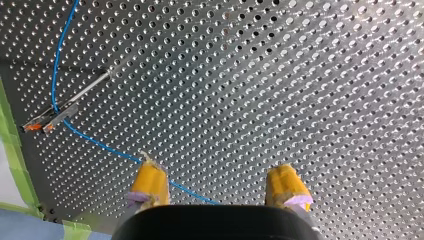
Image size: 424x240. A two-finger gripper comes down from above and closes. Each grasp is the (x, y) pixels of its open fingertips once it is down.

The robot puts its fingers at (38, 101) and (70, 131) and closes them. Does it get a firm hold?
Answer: Yes

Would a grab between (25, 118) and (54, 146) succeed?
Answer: No

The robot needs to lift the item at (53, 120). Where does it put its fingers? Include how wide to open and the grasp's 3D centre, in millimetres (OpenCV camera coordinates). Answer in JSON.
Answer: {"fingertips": [[24, 101], [75, 133]], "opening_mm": 67, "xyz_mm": [-192, -12, 356]}

